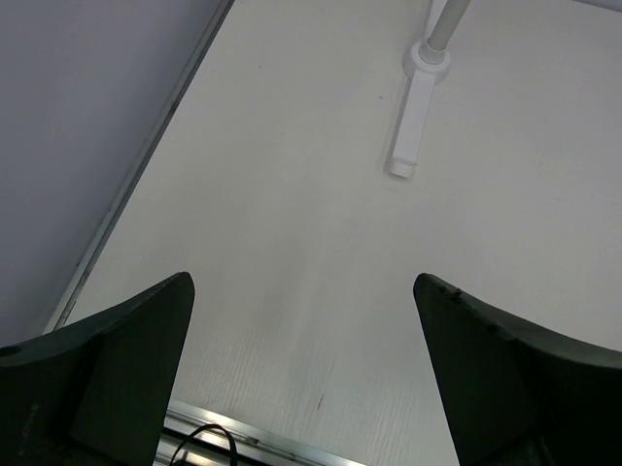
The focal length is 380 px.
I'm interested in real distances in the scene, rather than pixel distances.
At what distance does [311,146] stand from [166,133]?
0.183 m

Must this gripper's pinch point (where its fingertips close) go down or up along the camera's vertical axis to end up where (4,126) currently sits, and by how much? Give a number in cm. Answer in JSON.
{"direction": "up", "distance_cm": 11.3}

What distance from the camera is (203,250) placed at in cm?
42.7

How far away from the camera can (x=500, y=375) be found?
0.088 meters

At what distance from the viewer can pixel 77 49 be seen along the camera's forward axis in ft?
1.202

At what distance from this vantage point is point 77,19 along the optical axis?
1.167 feet

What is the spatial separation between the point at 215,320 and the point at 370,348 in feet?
0.548

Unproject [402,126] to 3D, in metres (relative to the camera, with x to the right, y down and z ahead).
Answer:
(0.112, -0.136, 0.467)

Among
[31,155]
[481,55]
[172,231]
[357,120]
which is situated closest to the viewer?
[31,155]

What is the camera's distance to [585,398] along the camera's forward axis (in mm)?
60

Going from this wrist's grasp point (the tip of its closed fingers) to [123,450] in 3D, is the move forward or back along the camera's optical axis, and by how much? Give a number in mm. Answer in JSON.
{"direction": "back", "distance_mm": 54}

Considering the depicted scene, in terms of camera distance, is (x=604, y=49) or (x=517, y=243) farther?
(x=604, y=49)

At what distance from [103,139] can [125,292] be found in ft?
0.596

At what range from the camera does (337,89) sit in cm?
50.4

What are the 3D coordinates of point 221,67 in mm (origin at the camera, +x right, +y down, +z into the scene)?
(-124, -230, 512)

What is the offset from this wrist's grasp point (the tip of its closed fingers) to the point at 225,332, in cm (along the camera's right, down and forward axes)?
(-8.9, 8.2, 25.0)

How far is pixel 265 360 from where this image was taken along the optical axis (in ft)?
1.283

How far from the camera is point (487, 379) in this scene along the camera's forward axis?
9.4 cm

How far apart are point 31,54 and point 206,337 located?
30.3cm

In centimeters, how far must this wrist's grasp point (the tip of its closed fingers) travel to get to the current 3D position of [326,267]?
27.7

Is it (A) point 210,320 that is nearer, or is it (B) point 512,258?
(A) point 210,320

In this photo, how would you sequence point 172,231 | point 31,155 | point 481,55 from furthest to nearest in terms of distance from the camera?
point 481,55
point 172,231
point 31,155

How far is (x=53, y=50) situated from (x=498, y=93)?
519 millimetres

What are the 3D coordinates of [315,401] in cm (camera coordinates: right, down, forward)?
(0.3, 16.6, 37.9)

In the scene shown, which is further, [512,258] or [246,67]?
[246,67]

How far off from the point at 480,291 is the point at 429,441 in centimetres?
16.6

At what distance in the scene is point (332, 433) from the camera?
0.370 m
